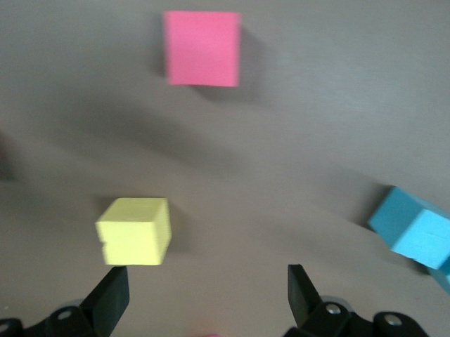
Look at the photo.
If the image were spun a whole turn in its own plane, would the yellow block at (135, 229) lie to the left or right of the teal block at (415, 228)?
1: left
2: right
1: left
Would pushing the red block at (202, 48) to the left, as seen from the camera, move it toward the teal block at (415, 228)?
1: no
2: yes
1: no
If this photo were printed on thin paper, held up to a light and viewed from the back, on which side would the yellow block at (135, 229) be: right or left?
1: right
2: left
1: right
